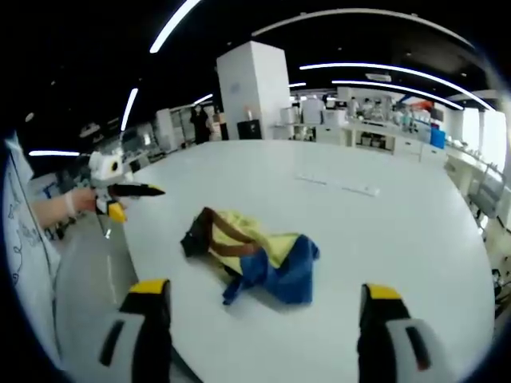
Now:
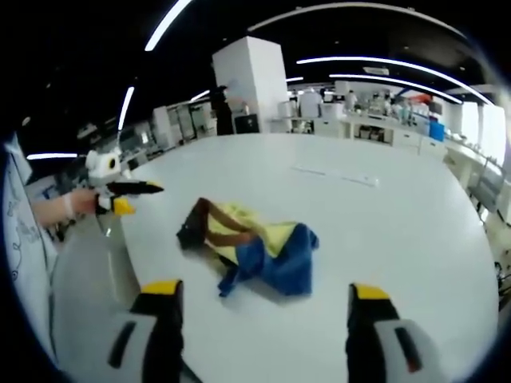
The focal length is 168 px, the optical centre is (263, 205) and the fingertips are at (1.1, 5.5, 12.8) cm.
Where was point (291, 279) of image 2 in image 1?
[293, 289]
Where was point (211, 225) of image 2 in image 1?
[215, 235]
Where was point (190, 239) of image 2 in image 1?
[194, 247]
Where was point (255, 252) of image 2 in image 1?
[259, 263]
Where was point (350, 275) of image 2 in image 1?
[352, 283]
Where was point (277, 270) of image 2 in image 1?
[280, 279]
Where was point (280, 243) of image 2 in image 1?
[283, 254]
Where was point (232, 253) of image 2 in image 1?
[237, 263]
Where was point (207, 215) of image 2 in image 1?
[212, 225]
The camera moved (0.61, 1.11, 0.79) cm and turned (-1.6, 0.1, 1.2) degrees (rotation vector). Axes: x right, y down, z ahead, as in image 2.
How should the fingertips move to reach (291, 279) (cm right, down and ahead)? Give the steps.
In image 1: (293, 289)
Lens distortion: small
With the camera's turn undone = (293, 289) rotated by (1.6, -0.1, -1.2) degrees = (294, 283)
Parallax in y = 283 - 279 = 4 px, too small to triangulate
Estimated depth ≈ 20.7 cm
Right of the camera ≈ 3.8 cm
Down from the camera ≈ 9.8 cm
Offset = (right, down, depth) - fingertips = (3.8, 9.8, 20.7) - (1.1, 5.5, 12.8) = (2.7, 4.3, 7.9) cm
Would closing now pinch that exact spot? no
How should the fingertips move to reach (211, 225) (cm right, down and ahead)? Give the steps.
In image 1: (215, 235)
Lens distortion: small
With the camera's turn undone = (215, 235) rotated by (1.6, -0.1, -1.2) degrees = (215, 231)
Parallax in y = 231 - 225 = 6 px, too small to triangulate
Estimated depth ≈ 27.6 cm
Right of the camera ≈ -8.9 cm
Down from the camera ≈ 3.3 cm
Offset = (right, down, depth) - fingertips = (-8.9, 3.3, 27.6) - (1.1, 5.5, 12.8) = (-10.0, -2.2, 14.8) cm
Would closing now pinch that exact spot? no
